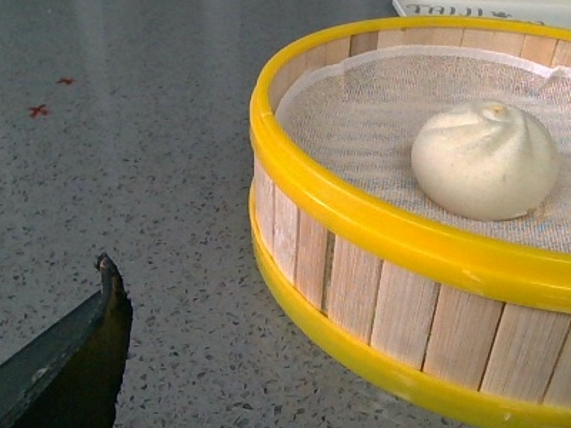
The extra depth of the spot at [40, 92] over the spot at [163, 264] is 14.3 centimeters.
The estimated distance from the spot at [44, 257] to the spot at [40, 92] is 18.4 centimeters.
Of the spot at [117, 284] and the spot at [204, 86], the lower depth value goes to the spot at [117, 284].
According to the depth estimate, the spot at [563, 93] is 31.5 centimeters from the camera.
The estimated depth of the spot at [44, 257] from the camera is 24.7 centimeters.
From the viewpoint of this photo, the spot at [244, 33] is 50.3 centimeters away.
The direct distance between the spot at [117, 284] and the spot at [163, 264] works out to 14.9 centimeters.
